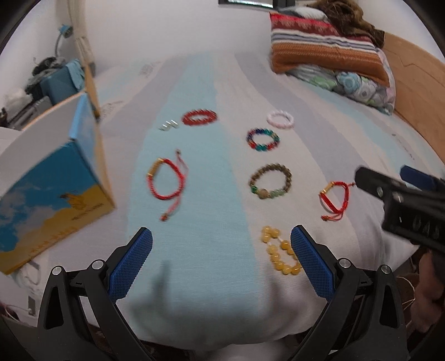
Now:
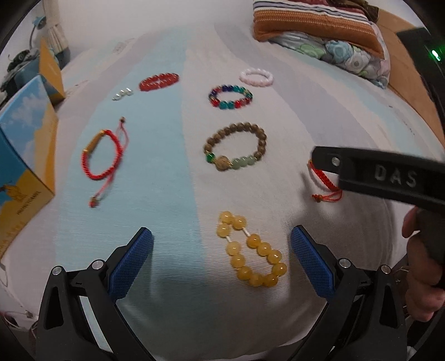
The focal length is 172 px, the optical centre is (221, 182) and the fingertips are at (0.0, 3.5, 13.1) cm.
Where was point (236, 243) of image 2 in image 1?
[274, 245]
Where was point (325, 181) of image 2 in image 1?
[330, 206]
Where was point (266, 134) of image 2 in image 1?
[290, 173]
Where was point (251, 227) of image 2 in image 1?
[283, 236]
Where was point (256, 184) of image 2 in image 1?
[286, 208]
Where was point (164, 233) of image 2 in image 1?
[225, 240]
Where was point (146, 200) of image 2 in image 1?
[210, 217]
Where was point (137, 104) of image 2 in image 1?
[186, 138]
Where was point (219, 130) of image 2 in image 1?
[259, 169]
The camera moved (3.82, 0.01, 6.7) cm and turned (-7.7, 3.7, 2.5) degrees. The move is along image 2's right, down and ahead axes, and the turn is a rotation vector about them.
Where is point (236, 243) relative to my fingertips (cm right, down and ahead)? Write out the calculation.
In image 1: (274, 245)
Lens distortion: too large to triangulate
Depth by eye ≈ 11.5 cm
Right of the camera ≈ 1.1 cm
Down from the camera ≈ 4.2 cm
Offset = (right, down, depth) − fingertips = (1.1, 4.2, 11.5) − (0.0, 3.5, 13.1) = (1.1, 0.7, -1.6) cm
Would the fingertips close on that exact spot? yes
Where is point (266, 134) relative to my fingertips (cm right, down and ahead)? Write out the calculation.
In image 1: (290, 173)
Lens distortion: too large to triangulate
Depth by eye ≈ 16.5 cm
Right of the camera ≈ 4.6 cm
Down from the camera ≈ -4.9 cm
Offset = (right, down, depth) − fingertips = (4.6, -4.9, 16.5) − (0.0, 3.5, 13.1) = (4.6, -8.4, 3.4) cm
Would the fingertips close on that exact spot? no
